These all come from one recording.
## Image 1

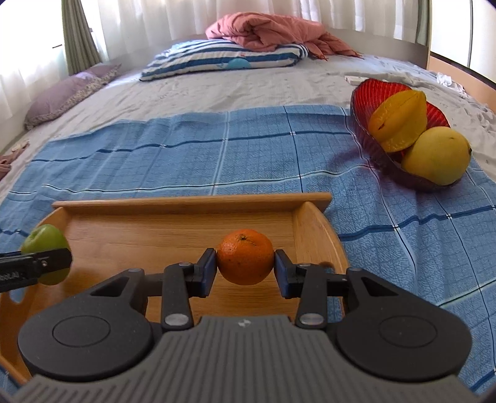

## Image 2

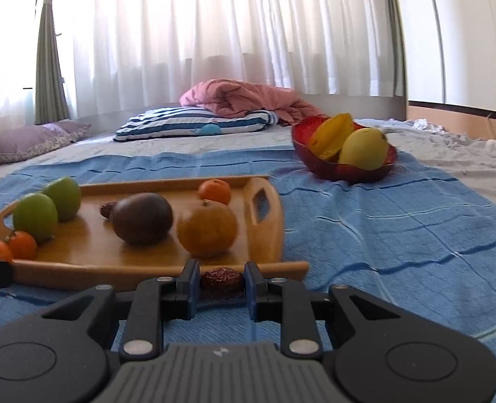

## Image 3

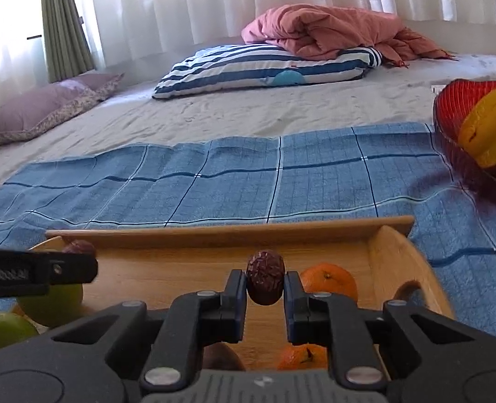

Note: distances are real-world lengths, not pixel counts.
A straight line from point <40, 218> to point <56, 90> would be 1.099 m long.
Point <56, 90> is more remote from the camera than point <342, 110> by 0.585 m.
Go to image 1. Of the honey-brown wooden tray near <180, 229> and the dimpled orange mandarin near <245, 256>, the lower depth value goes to the dimpled orange mandarin.
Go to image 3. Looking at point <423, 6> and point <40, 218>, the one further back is point <423, 6>.
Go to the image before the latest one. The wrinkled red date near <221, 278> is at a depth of 0.119 m.
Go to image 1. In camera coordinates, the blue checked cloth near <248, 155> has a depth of 0.329 m.
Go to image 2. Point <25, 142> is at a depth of 1.049 m.
